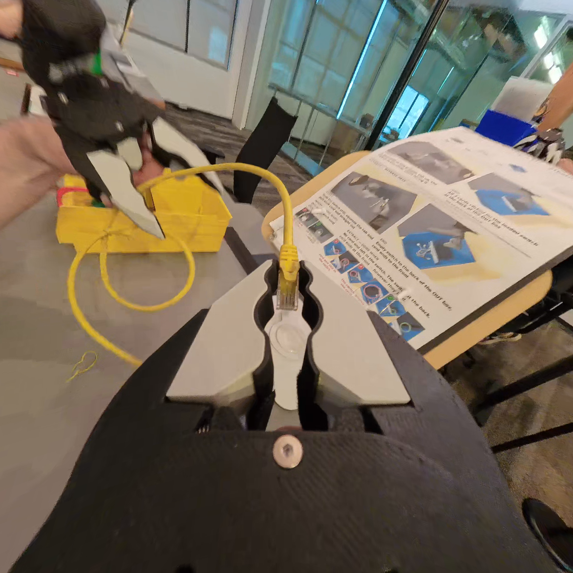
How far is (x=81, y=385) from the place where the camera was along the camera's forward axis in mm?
303

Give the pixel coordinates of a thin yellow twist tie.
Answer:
(82, 366)

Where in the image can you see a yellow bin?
(194,212)

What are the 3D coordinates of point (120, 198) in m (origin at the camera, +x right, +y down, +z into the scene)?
(-0.160, -0.084, 0.231)

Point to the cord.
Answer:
[288,210]

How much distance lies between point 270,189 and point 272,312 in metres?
3.113

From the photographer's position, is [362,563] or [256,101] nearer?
[362,563]

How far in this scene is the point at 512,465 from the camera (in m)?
1.316

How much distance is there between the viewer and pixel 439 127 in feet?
15.495

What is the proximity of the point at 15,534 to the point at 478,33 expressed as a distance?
5.881 metres

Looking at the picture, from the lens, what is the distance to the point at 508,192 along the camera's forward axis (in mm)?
320

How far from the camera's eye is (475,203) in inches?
12.35

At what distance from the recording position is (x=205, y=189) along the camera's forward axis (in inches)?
25.19

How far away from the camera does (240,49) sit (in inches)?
163.72

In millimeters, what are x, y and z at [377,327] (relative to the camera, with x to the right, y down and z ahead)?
(33, 15, 86)

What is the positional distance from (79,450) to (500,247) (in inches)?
20.46

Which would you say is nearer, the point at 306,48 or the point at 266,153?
the point at 266,153

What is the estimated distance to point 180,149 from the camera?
262 mm

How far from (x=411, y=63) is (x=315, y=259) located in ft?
5.460

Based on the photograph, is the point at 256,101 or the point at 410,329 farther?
the point at 256,101
